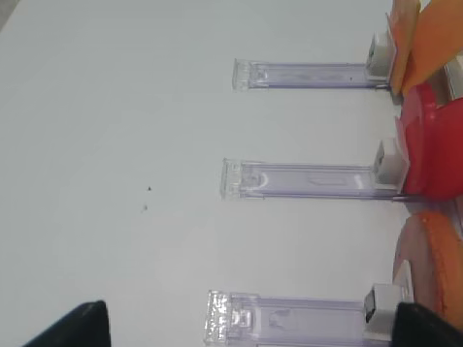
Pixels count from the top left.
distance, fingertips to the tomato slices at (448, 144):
29.0 cm
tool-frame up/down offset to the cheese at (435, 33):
6.2 cm up
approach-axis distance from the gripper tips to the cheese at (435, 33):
33.2 cm
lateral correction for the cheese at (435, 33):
Right
